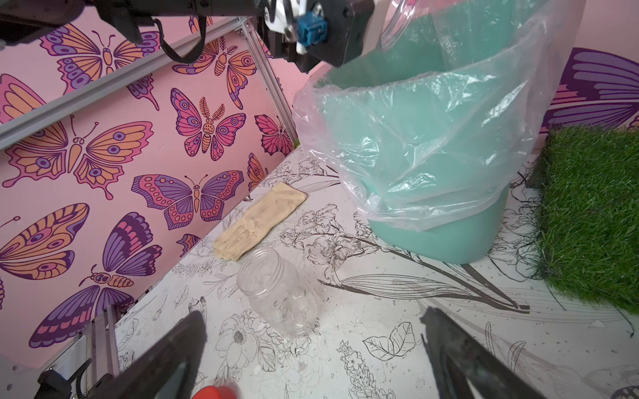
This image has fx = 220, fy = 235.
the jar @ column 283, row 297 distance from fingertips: 208 millimetres
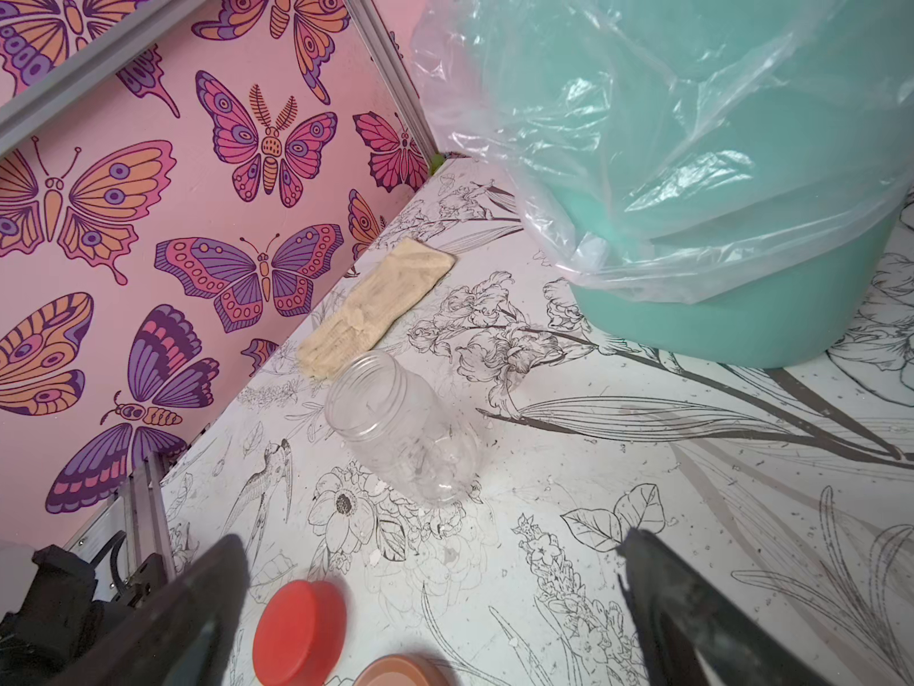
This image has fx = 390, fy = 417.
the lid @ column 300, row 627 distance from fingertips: 272 millimetres
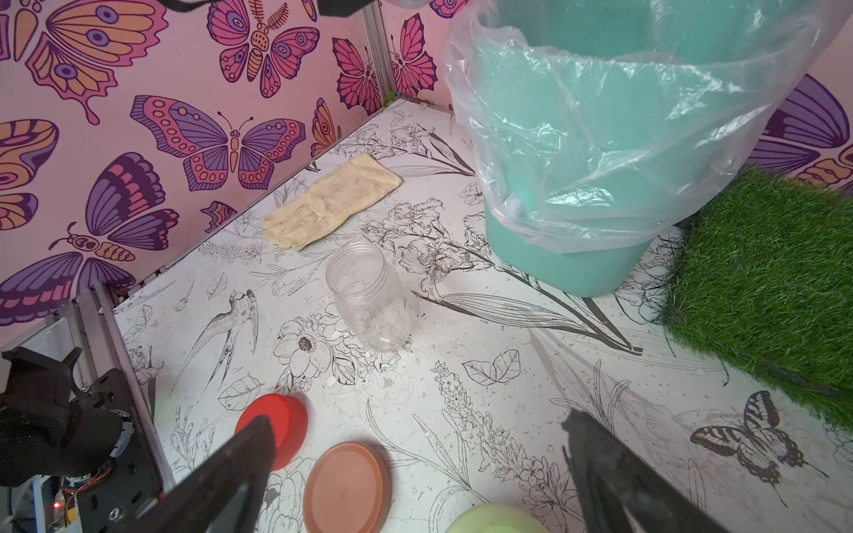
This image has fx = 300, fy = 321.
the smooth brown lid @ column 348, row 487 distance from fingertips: 254 millimetres
